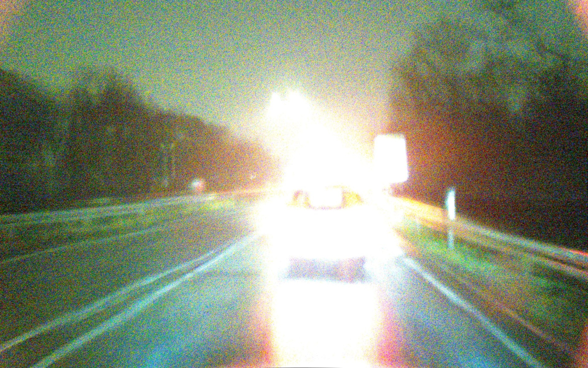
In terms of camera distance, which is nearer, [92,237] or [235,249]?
[235,249]

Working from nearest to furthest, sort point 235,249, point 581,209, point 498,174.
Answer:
point 235,249 < point 581,209 < point 498,174

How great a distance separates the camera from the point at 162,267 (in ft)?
30.5

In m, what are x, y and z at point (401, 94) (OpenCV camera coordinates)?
(8.23, -6.56, 39.47)

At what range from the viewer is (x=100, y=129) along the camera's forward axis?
43.1 m

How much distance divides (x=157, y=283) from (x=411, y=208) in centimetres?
3380

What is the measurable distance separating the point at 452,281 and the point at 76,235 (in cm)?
1094

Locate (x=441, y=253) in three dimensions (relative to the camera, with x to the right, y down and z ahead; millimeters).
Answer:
(3046, 1485, 10588)

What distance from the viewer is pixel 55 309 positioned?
6082 mm

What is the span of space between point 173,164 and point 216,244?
4234 centimetres

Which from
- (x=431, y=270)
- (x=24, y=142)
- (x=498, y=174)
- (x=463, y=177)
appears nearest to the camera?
(x=431, y=270)

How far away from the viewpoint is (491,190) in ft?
56.0

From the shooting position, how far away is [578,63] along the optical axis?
116 feet

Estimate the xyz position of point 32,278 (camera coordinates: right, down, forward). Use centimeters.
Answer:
(-437, 152, 812)

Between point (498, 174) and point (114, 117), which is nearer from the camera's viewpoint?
point (498, 174)

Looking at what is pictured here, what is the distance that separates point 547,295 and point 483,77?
33.8 meters

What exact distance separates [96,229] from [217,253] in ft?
21.0

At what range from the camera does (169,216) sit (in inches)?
844

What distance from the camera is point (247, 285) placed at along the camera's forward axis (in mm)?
7564

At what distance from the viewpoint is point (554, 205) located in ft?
43.3

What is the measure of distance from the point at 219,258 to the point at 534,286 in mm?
5845

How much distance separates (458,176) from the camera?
73.1 feet

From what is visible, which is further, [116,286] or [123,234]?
[123,234]
